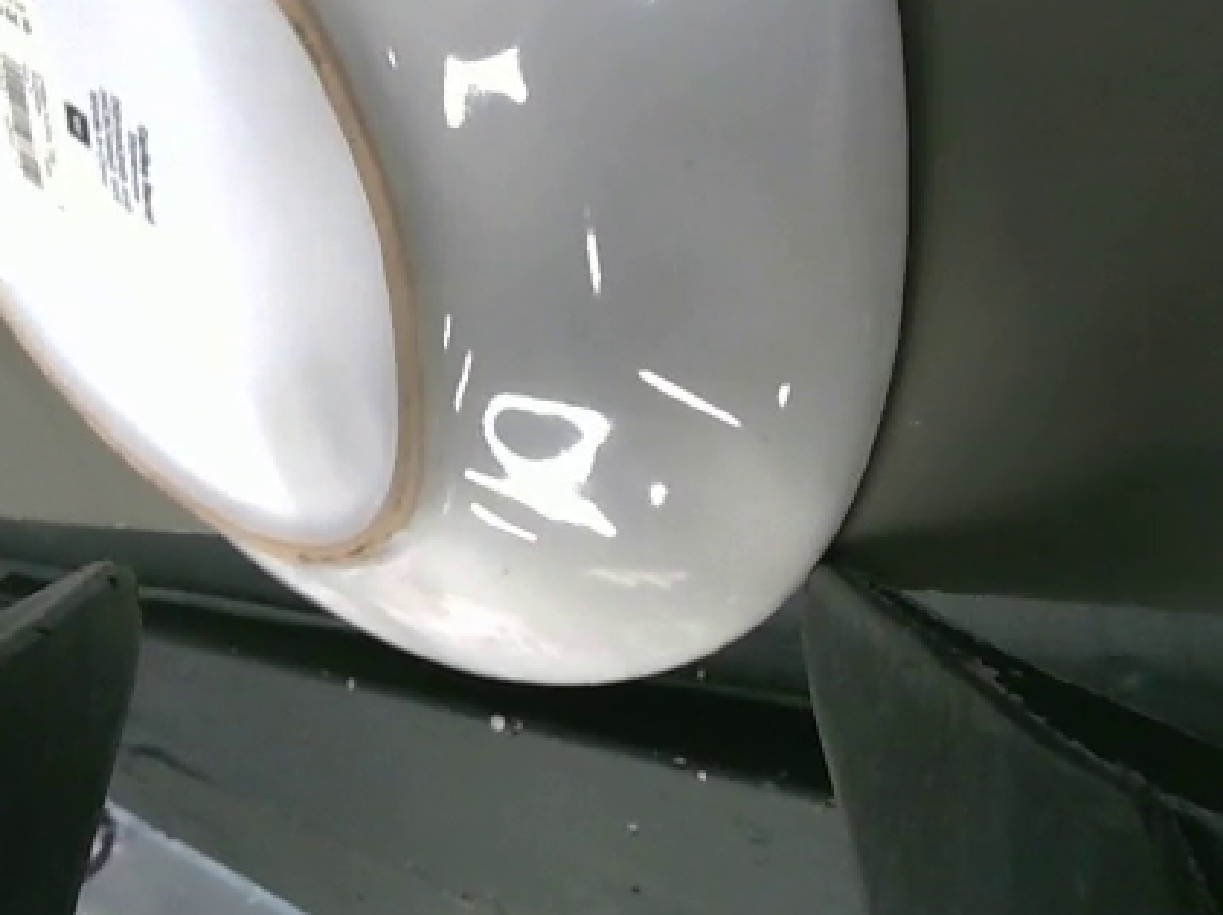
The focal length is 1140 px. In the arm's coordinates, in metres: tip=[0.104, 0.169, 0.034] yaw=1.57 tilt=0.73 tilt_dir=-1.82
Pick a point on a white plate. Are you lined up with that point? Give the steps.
White plate: at (402, 100)
Spot straight below the gripper: (516, 543)
Error right in the image ≈ -0.013 m
Error up in the image ≈ 0.062 m
Image right, in the arm's axes = (cos(yaw), sin(yaw)) = (cos(1.57), sin(1.57)) = (0.001, 1.000)
Image up, in the arm's axes = (-sin(yaw), cos(yaw)) = (-1.000, 0.001)
Move = error right · image right + error up · image up = -0.013 · (0.001, 1.000) + 0.062 · (-1.000, 0.001) = (-0.062, -0.013) m
Goal = tip + move = (0.104, 0.169) + (-0.062, -0.013) = (0.042, 0.156) m
Length of the move = √((-0.062)² + (-0.013)²) = 0.063 m
Lined up (within 0.02 m)? 0.063 ≥ 0.02, so no
